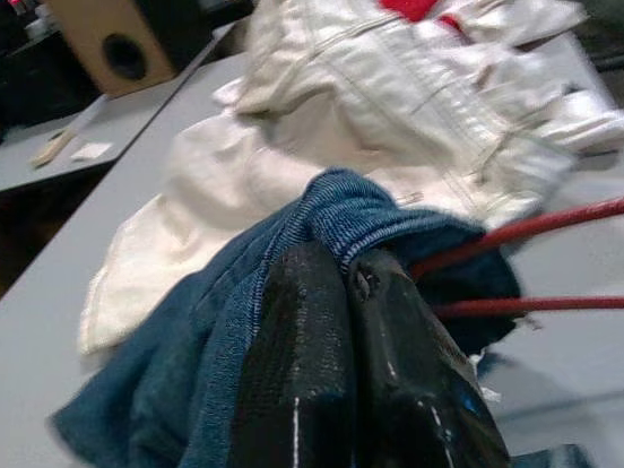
I'd like the distance from the camera to the surface at (513,34).
[A] 37.9 inches [B] 21.8 inches
[B] 21.8 inches
How much distance separates the camera from the surface at (185,149)?
[A] 42.6 inches [B] 20.2 inches
[B] 20.2 inches
I'd like to know which is nearer the camera: the surface at (346,346) or the surface at (561,150).
[A] the surface at (346,346) [B] the surface at (561,150)
[A] the surface at (346,346)
Is the camera more than 10 inches away from the surface at (513,175)?
[A] Yes [B] No
[A] Yes
